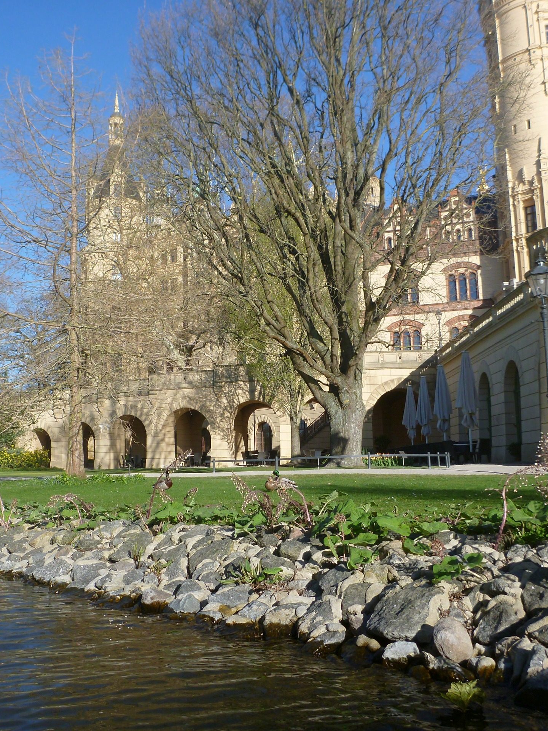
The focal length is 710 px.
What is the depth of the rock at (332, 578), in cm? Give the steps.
Edges: (346, 568), (322, 593)
Real size ≈ 33.6 cm
Size in pixels = √((346 − 322)² + (593 − 568)²) = 35 px
Depth = focal length × real size ÷ size in pixels = 710 × 33.6 ÷ 35 = 681.6 cm
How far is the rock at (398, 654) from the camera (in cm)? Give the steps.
Edges: (381, 654), (421, 654)
Real size ≈ 31.1 cm
Size in pixels = 421 − 381 = 40 px
Depth = focal length × real size ÷ size in pixels = 710 × 31.1 ÷ 40 = 552.0 cm
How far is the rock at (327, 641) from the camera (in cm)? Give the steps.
Edges: (303, 649), (346, 629)
Real size ≈ 40.9 cm
Size in pixels = √((346 − 303)² + (649 − 629)²) = 47 px
Depth = focal length × real size ÷ size in pixels = 710 × 40.9 ÷ 47 = 617.9 cm
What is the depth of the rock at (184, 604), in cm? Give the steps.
Edges: (164, 609), (200, 609)
Real size ≈ 38.4 cm
Size in pixels = 200 − 164 = 36 px
Depth = focal length × real size ÷ size in pixels = 710 × 38.4 ÷ 36 = 757.3 cm
